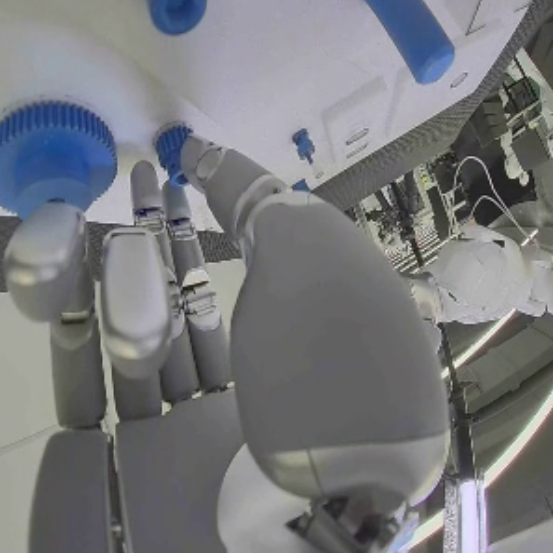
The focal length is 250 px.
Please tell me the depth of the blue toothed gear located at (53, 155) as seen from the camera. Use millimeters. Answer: 66 millimeters
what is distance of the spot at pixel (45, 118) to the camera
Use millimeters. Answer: 57 millimeters
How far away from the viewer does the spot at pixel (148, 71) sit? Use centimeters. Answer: 7.5 centimeters
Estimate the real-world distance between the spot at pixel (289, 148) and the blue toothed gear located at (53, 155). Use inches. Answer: 6.7 inches
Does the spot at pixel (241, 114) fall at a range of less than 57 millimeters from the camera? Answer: No
